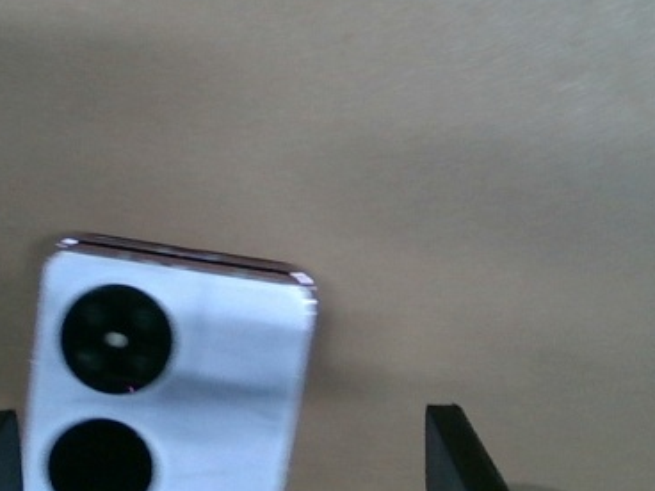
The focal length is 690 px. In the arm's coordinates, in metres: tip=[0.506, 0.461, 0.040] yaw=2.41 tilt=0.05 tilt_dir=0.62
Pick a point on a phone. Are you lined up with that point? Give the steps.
Phone: pixel (168, 424)
Where the gripper would land: (229, 379)
Error right in the picture: about -0.017 m
Error up in the picture: about -0.013 m
Picture right, in the arm's axes = (cos(yaw), sin(yaw)) = (cos(2.41), sin(2.41)) = (-0.744, 0.668)
Picture up, in the arm's axes = (-sin(yaw), cos(yaw)) = (-0.668, -0.744)
Move = error right * picture right + error up * picture up = -0.017 * (-0.744, 0.668) + (-0.013) * (-0.668, -0.744) = (0.021, -0.002) m
Target = tip + move = (0.506, 0.461) + (0.021, -0.002) = (0.527, 0.459) m
Distance to move = sqrt(0.021^2 + (-0.002)^2) = 0.021 m
Lined up (within 0.02 m)? 0.021 >= 0.02, so no
